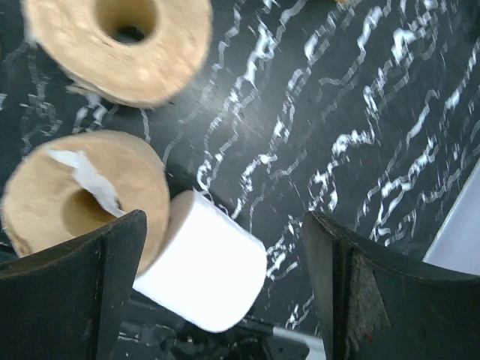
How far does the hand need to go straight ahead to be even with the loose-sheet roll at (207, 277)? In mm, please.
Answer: 17 millimetres
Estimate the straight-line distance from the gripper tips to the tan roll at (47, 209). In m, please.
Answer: 0.134 metres
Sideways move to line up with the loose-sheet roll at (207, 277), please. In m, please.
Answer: 0.020 metres to the left
